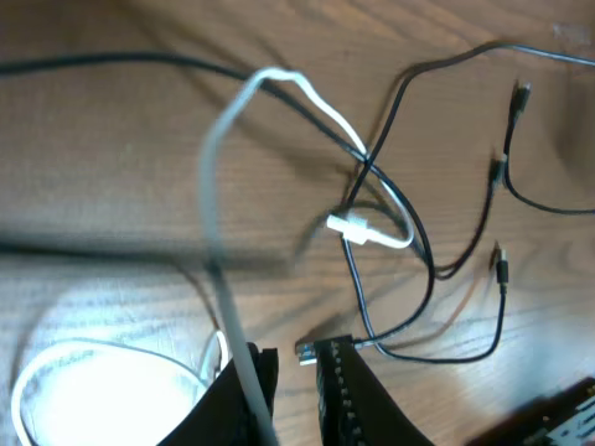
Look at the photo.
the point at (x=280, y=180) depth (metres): 0.26
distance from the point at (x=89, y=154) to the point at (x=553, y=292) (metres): 0.50
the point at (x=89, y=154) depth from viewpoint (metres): 0.20
